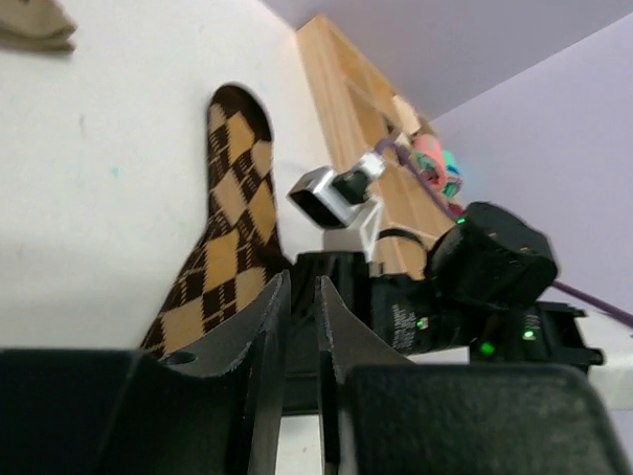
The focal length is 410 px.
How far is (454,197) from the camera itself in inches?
34.63

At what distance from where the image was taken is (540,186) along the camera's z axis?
78.9cm

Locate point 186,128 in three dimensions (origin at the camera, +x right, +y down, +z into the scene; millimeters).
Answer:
(-105, -89, 331)

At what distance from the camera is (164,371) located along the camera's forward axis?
0.041m

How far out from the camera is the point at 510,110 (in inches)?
33.04

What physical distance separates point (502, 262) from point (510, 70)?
2.347 ft

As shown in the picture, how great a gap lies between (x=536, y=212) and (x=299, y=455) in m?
0.689

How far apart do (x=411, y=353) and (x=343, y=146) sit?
0.316 m

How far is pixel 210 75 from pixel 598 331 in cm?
39.1

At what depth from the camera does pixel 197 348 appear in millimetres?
80

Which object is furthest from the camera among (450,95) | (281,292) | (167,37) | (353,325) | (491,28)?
(450,95)

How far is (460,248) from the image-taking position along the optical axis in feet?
0.889

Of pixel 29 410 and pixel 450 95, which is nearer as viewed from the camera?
pixel 29 410

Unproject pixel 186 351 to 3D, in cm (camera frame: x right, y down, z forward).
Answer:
(-2.5, 2.2, 8.0)

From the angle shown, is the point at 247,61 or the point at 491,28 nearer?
the point at 247,61

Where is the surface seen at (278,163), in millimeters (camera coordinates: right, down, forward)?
(-40, -78, 431)

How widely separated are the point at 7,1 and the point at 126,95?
0.260 ft

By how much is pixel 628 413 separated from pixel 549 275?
0.609 meters

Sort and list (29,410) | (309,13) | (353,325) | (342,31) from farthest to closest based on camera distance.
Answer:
(342,31) > (309,13) > (353,325) > (29,410)

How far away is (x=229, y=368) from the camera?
0.216 ft

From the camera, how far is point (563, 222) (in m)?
0.759

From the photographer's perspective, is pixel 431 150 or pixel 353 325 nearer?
pixel 353 325

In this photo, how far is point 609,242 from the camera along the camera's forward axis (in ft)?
2.344
